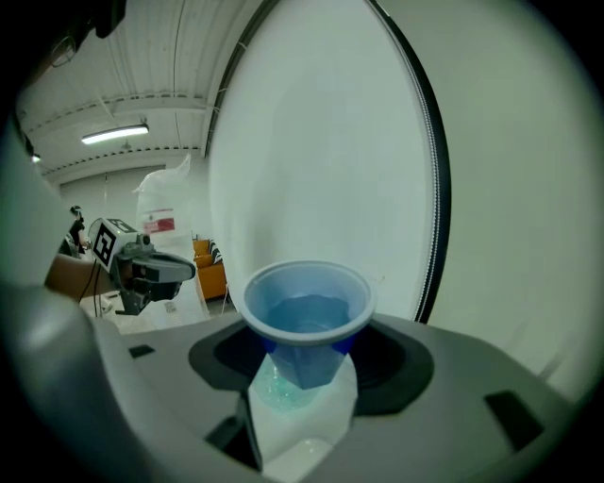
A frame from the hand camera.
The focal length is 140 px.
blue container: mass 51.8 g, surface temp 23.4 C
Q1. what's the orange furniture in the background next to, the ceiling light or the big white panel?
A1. It's next to the big white panel.

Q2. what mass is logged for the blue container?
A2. 51.8 g

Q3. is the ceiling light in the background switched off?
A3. No, the ceiling light is on.

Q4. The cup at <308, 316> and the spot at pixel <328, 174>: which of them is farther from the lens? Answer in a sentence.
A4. Looking at the cup at <308, 316> and the spot at pixel <328, 174>, the one further back is the spot at pixel <328, 174>.

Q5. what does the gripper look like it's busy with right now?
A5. holding or moving a cup

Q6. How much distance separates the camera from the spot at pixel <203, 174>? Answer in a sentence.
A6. From where the picture was taken, the spot at pixel <203, 174> is about 2661 mm away.

